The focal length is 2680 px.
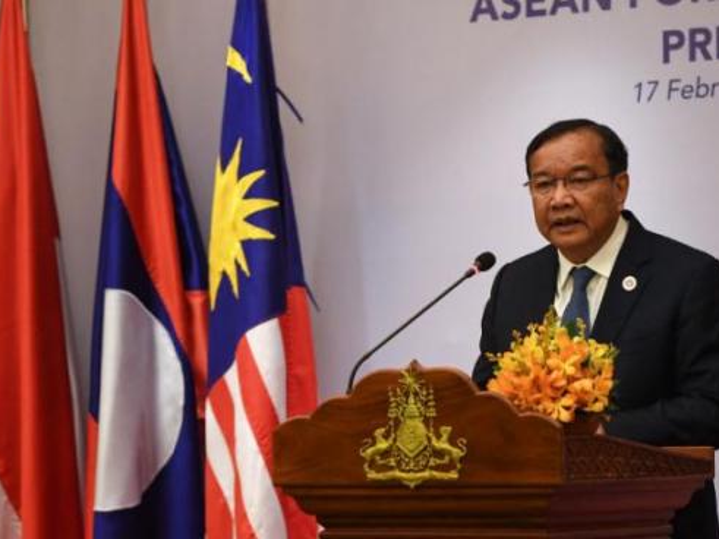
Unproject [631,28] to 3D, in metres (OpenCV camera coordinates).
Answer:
(0.86, -0.76, 8.50)

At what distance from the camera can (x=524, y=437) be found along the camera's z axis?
4.00 metres

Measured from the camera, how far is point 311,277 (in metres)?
9.22

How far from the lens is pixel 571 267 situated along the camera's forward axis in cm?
620

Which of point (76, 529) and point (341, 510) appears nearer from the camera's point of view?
point (341, 510)

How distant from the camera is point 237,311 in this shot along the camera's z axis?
8.47m

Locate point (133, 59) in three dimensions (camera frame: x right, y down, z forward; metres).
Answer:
(-0.76, -0.71, 9.02)

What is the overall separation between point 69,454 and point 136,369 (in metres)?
0.50

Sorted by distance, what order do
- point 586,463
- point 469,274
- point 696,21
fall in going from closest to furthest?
point 586,463, point 469,274, point 696,21

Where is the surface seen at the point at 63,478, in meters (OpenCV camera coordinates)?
(-0.99, 0.70, 9.03)

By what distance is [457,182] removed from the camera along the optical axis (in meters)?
8.89

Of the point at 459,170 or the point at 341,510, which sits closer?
the point at 341,510

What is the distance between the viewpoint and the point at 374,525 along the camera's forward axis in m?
4.36

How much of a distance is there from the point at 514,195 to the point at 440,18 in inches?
26.6

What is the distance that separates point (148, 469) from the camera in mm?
8774

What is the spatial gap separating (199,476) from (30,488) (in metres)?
0.56

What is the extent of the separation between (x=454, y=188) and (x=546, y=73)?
0.51 m

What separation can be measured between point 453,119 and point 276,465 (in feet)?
14.8

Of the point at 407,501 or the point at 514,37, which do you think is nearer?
the point at 407,501

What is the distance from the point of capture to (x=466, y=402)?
4.12 m

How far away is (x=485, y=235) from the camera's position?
28.9 ft

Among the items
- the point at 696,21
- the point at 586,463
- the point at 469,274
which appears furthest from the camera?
the point at 696,21

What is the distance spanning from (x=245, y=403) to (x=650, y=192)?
1431 millimetres
